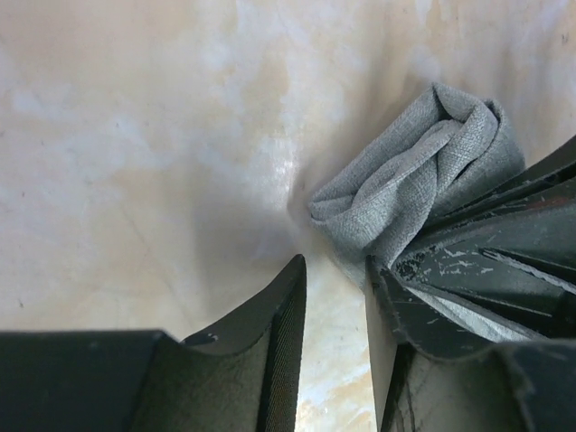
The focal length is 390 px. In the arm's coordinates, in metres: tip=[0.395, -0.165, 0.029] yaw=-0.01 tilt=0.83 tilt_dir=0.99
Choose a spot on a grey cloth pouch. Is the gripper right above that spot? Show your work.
Grey cloth pouch: pixel (446, 154)
Spot straight below the gripper: (336, 265)
Offset right in the image ≈ 0.033 m
Offset up in the image ≈ 0.042 m
Image right, in the arm's axes = (cos(yaw), sin(yaw)) = (cos(-0.01), sin(-0.01)) = (1.000, -0.010)
Image up, in the arm's axes = (-sin(yaw), cos(yaw)) = (0.010, 1.000)
Move = offset right × image right + offset up × image up = 0.033 × (1.000, -0.010) + 0.042 × (0.010, 1.000) = (0.033, 0.042) m
Goal = tip + move = (0.395, -0.165) + (0.033, 0.042) = (0.428, -0.123) m
Length of the move = √(0.033² + 0.042²) = 0.053 m
Lined up (within 0.02 m)? 0.053 ≥ 0.02, so no
